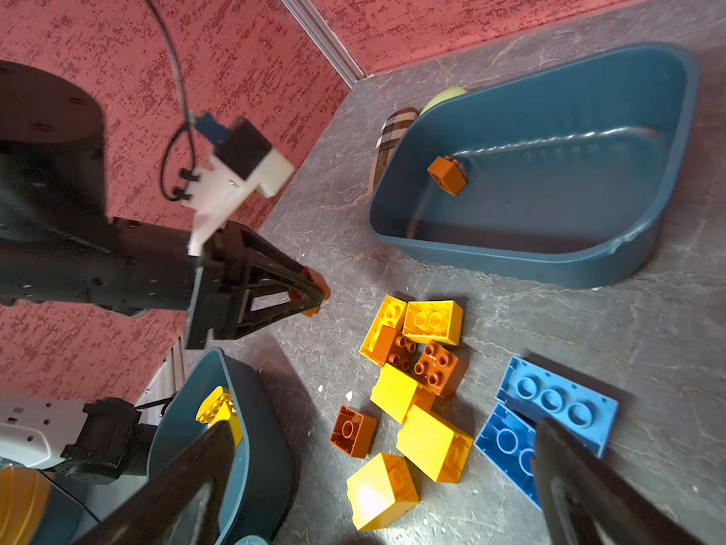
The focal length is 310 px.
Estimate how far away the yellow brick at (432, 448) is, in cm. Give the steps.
True span ≈ 3.6 cm
Edge pixels: (419, 468), (449, 422)
Span in pixels = √((449 - 419)² + (468 - 422)²) = 55 px
Distance = focal length × true span / span in pixels = 310 × 3.6 / 55 = 20.3 cm
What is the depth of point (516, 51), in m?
0.399
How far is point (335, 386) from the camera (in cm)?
33.7
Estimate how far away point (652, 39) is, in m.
0.277
